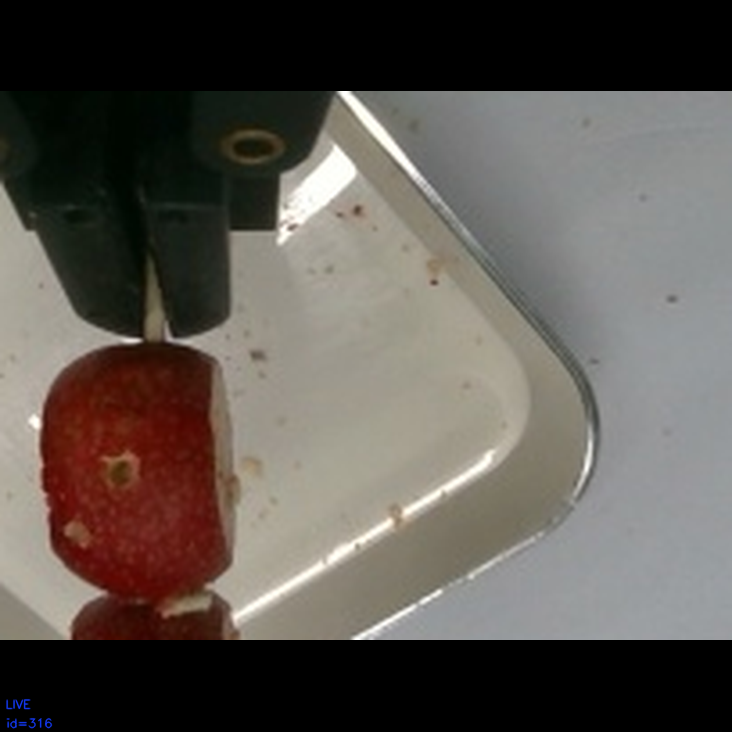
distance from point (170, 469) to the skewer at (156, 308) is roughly 2 centimeters
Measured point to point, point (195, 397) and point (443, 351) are 8 centimeters apart.
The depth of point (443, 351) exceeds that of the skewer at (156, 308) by 7 centimeters.
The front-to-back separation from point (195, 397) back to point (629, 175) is 6 centimeters.
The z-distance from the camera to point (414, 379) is 16 centimeters.
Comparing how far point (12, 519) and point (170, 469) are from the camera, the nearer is point (170, 469).
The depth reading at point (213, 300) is 10 centimeters.
